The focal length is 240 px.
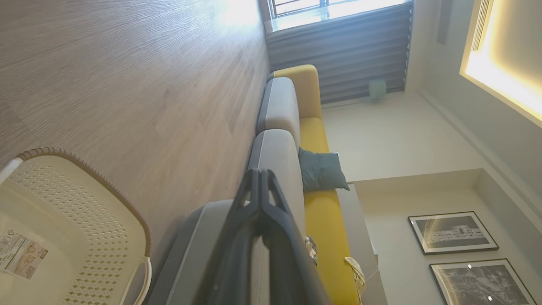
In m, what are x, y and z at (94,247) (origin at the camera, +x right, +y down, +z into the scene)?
(-0.364, 0.196, 0.466)

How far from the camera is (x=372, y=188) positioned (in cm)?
256.9

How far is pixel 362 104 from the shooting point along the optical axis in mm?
3694

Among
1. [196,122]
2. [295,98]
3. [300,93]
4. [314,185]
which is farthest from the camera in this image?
[300,93]

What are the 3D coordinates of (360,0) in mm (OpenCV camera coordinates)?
(1210, -2060, 3106)

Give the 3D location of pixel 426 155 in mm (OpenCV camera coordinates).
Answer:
(1705, 34, 2581)

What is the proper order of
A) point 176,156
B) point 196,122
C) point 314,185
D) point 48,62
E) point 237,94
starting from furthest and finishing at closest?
point 314,185 > point 237,94 > point 196,122 > point 176,156 > point 48,62

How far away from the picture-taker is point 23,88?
39.1 centimetres

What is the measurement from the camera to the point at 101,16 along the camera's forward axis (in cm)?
57.6

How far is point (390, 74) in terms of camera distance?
357.5 cm

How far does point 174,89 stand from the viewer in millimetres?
881

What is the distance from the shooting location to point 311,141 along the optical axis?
2.61 meters

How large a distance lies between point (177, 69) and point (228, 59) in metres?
0.72

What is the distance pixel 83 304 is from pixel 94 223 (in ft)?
0.47

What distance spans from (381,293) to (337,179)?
0.87 m

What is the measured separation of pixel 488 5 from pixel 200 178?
9.858ft

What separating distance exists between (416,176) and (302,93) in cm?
157.4

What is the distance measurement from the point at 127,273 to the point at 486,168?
3.03 meters

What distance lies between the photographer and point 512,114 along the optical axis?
210.3 centimetres

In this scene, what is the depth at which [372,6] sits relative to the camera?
3066mm

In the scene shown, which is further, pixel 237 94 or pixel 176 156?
pixel 237 94

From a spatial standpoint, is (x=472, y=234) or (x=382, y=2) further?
(x=382, y=2)

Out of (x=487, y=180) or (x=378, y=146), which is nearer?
(x=487, y=180)
